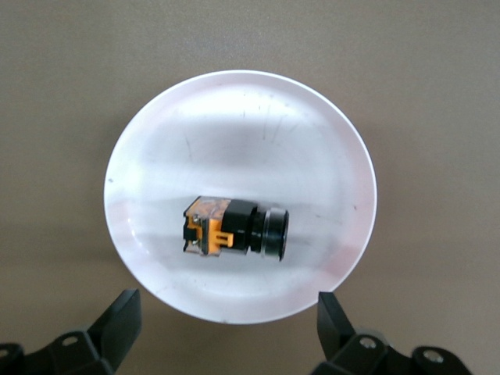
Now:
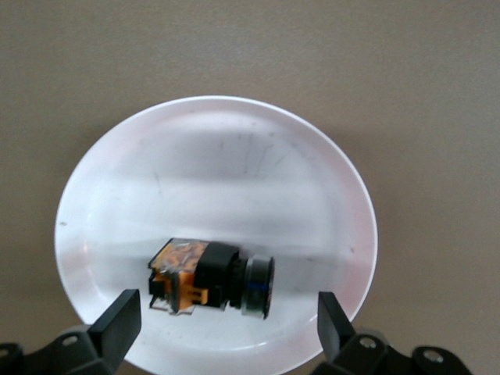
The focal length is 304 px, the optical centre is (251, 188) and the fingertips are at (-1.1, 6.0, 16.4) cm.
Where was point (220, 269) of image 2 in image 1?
[243, 218]
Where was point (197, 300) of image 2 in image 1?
[224, 244]
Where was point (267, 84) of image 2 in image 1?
[284, 61]
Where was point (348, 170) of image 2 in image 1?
[353, 136]
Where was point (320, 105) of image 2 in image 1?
[329, 80]
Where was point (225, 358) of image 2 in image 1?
[244, 302]
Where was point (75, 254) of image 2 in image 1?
[119, 208]
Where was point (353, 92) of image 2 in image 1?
[358, 68]
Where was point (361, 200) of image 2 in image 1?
[363, 163]
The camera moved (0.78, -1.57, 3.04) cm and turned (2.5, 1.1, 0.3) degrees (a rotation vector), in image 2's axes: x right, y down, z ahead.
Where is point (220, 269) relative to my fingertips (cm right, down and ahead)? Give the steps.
Match in image 1: (243, 218)
Lens distortion: small
Corrected for the turn = (243, 218) rotated by (-2.5, -1.1, -0.3) degrees = (237, 232)
Parallax in y = 232 - 269 = -37 px
Pixels from centre = 232 - 188 = 44 px
Depth = (focal length · move down - pixels from centre · move ahead) / parallax = (304 · (-1.57) - 44 · 3.04) / (-37) = (-477.28 - 133.76) / (-37) = -611.04 / (-37) = 16.5 cm
Right of the camera = (x - centre x) · depth / focal length = (220 - 251) · 16.5 / 304 = -1.7 cm
Down from the camera = (y - centre y) · depth / focal length = (269 - 188) · 16.5 / 304 = 4.4 cm
From the fingertips = (right, down, depth) - fingertips = (-1.7, 4.4, 16.5) - (-1.1, 6.0, 16.4) = (-0.6, -1.6, 0.1) cm
Would the fingertips close on that exact spot? maybe
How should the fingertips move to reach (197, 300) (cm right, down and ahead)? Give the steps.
Match in image 1: (224, 244)
Lens distortion: small
Corrected for the turn = (224, 244) rotated by (-2.5, -1.1, -0.3) degrees = (218, 258)
Parallax in y = 258 - 300 = -42 px
Pixels from centre = 258 - 188 = 70 px
Depth = (focal length · move down - pixels from centre · move ahead) / parallax = (304 · (-1.57) - 70 · 3.04) / (-42) = (-477.28 - 212.8) / (-42) = -690.08 / (-42) = 16.4 cm
Right of the camera = (x - centre x) · depth / focal length = (197 - 251) · 16.4 / 304 = -2.9 cm
Down from the camera = (y - centre y) · depth / focal length = (300 - 188) · 16.4 / 304 = 6.0 cm
From the fingertips = (right, down, depth) - fingertips = (-2.9, 6.0, 16.4) - (-1.1, 6.0, 16.4) = (-1.8, 0.0, 0.0) cm
Would the fingertips close on that exact spot? yes
